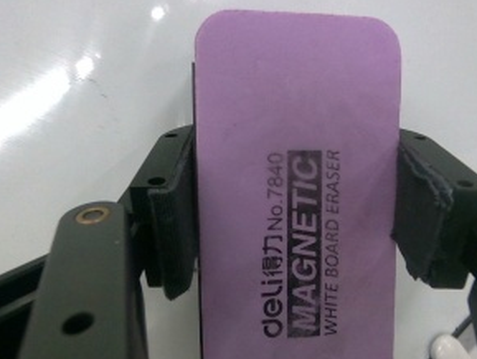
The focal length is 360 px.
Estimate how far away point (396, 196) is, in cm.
10.0
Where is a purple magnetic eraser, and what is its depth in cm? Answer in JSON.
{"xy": [299, 71], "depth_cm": 9.4}
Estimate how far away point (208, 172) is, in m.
0.10
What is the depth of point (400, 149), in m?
0.10
